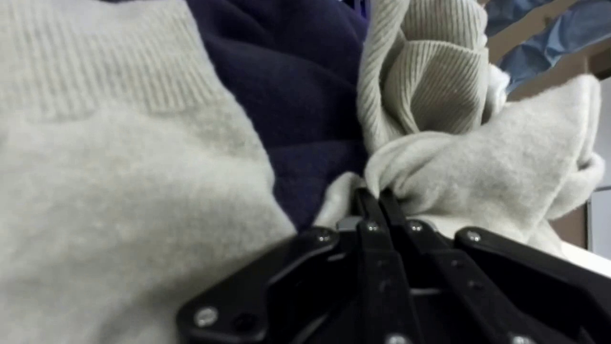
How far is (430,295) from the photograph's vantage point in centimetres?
9.5

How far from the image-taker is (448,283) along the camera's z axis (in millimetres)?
90

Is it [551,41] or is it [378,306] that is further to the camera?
[551,41]

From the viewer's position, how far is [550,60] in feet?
4.220

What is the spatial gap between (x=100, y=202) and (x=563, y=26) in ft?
5.013

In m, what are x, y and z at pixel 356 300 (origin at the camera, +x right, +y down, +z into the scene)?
(0.013, 0.034, 0.092)

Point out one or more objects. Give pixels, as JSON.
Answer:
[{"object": "grey clothing", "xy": [129, 181]}]

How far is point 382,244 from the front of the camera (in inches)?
4.44

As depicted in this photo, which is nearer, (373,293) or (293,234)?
(373,293)

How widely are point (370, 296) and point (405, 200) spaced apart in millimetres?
80

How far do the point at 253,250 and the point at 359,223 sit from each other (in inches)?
1.60

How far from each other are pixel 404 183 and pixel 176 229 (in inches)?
3.93

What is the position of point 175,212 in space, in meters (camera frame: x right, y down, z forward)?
(-0.038, 0.011, 0.100)

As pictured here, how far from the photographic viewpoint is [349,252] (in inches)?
4.74

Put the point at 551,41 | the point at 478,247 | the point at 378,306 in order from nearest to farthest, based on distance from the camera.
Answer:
the point at 378,306 < the point at 478,247 < the point at 551,41

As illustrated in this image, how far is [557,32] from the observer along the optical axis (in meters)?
1.221

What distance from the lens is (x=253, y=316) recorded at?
0.087m

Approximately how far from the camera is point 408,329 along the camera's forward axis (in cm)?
7.2
